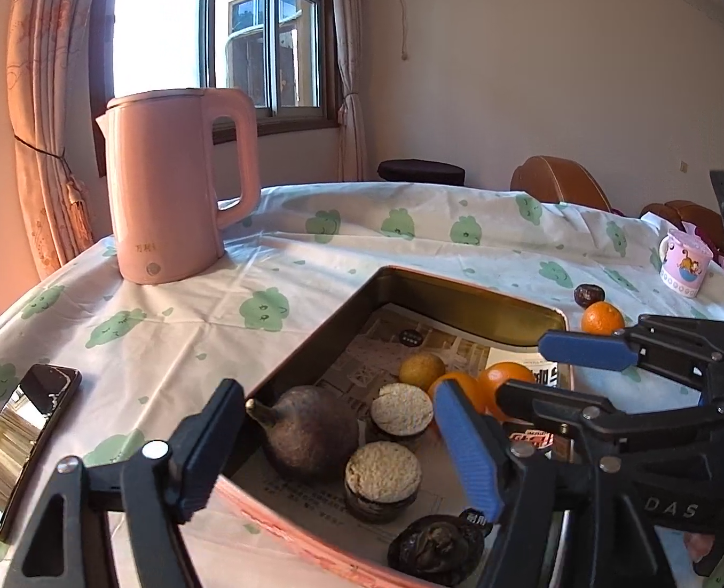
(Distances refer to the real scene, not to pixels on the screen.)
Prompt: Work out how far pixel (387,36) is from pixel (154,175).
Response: approx 2581 millimetres

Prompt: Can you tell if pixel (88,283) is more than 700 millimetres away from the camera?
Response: No.

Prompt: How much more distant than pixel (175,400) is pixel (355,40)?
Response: 1632 millimetres behind.

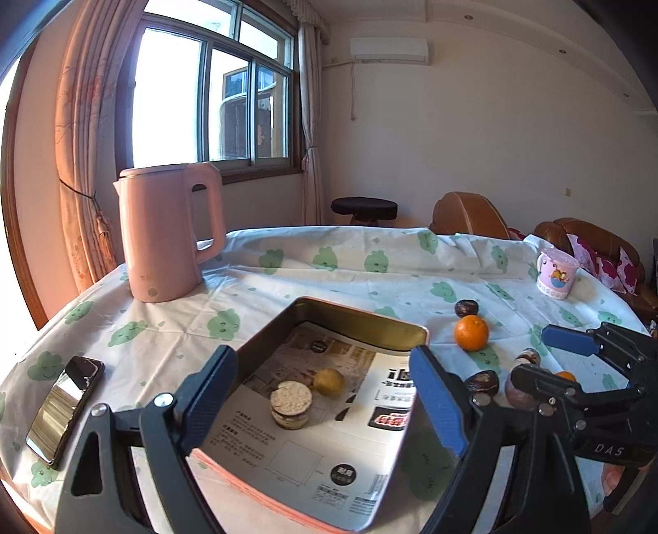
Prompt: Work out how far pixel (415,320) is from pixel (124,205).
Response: approx 452 millimetres

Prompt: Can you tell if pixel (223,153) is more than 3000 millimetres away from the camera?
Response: No.

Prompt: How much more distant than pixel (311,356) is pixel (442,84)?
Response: 1438 millimetres behind.

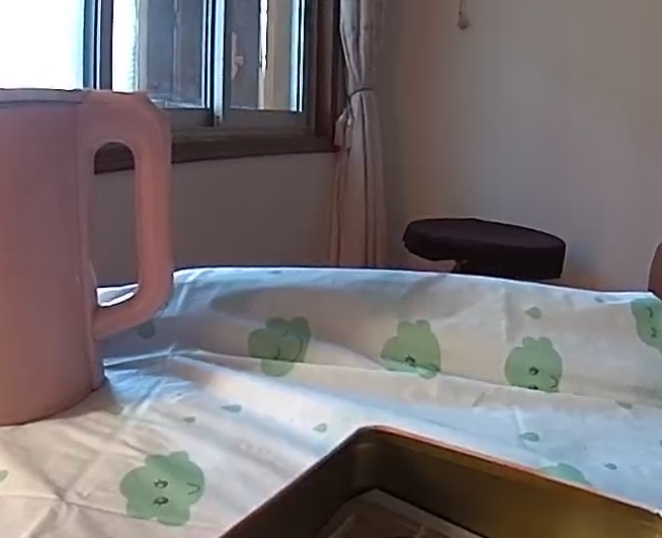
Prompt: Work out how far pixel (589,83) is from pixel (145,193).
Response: approx 2375 millimetres

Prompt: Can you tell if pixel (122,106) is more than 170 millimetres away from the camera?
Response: Yes.

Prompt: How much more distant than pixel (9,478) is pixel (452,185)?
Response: 2340 millimetres behind.

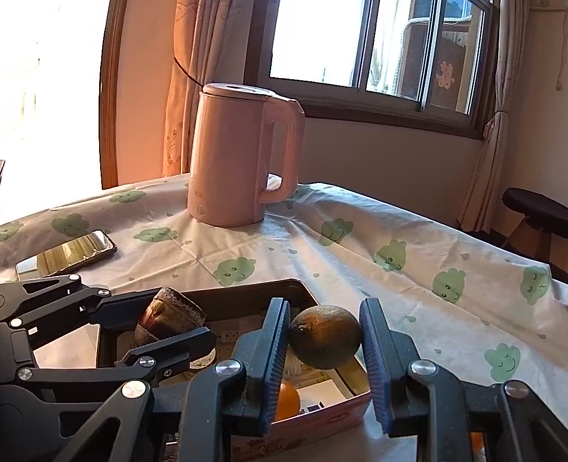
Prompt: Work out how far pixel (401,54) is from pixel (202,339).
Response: approx 1838 millimetres

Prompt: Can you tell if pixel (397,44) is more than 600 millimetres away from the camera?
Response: Yes.

